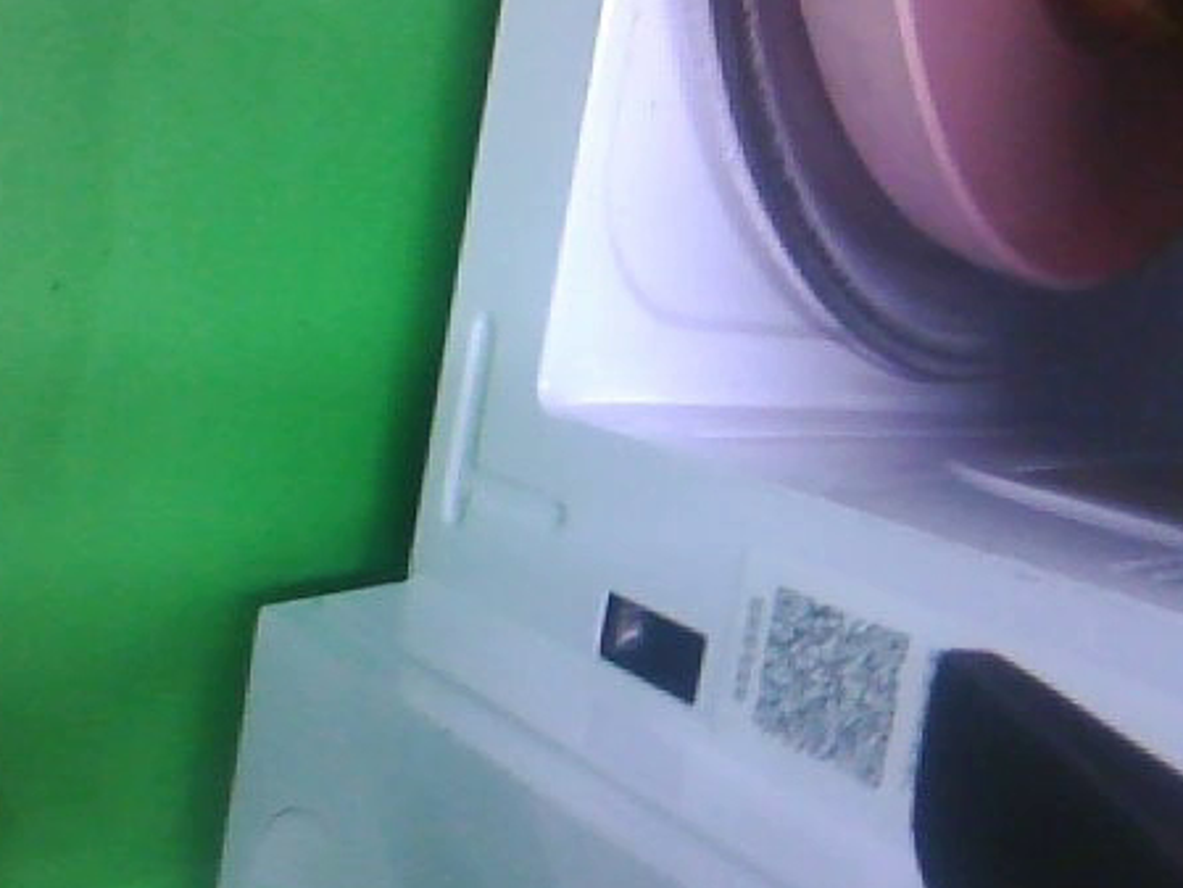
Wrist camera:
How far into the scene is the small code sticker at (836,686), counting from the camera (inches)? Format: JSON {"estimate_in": 7.4}
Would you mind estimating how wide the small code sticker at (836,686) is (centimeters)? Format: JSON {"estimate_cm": 2.4}
